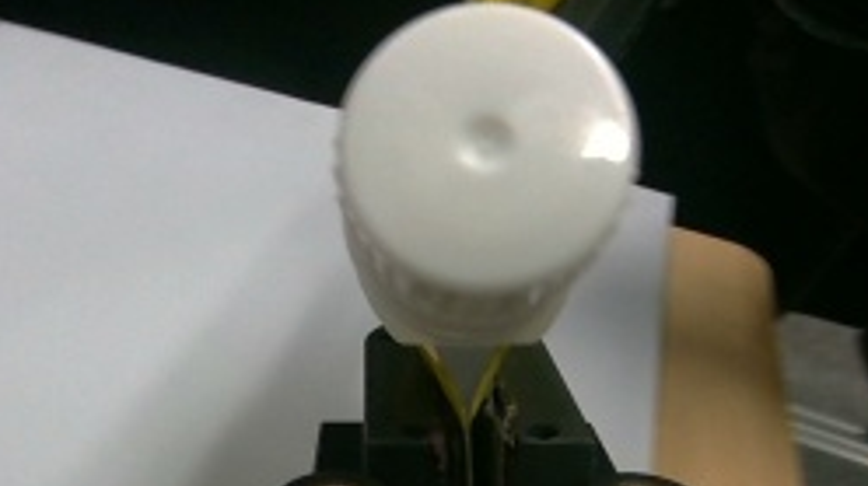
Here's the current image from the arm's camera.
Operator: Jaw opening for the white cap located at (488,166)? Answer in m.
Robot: 0.025m
